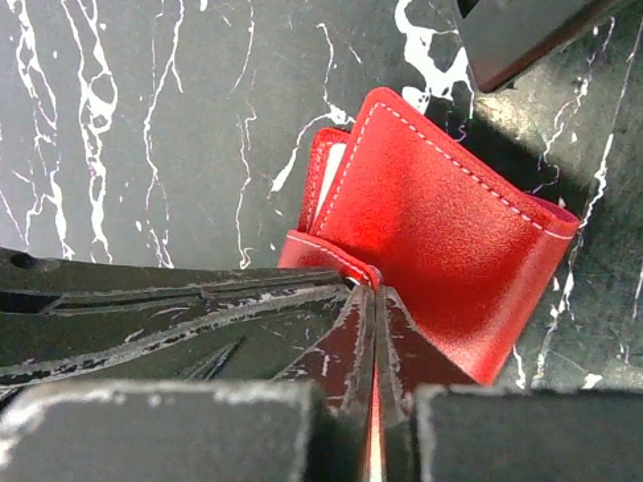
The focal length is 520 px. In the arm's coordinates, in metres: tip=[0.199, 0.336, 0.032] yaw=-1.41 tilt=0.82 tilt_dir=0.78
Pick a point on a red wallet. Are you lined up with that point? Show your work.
Red wallet: at (406, 213)
Spot straight below the gripper: (410, 283)
Gap right in the picture ≈ 0.010 m
Gap up in the picture ≈ 0.027 m
Picture right, in the arm's axes = (cos(yaw), sin(yaw)) = (cos(-1.41), sin(-1.41)) = (0.160, -0.987)
Picture up, in the arm's axes = (-sin(yaw), cos(yaw)) = (0.987, 0.160)
Move = gap right * picture right + gap up * picture up = 0.010 * (0.160, -0.987) + 0.027 * (0.987, 0.160) = (0.028, -0.006) m
Target = tip + move = (0.199, 0.336) + (0.028, -0.006) = (0.227, 0.330) m
Distance to move = sqrt(0.028^2 + (-0.006)^2) = 0.029 m
Lined up (within 0.02 m)? 0.029 >= 0.02, so no
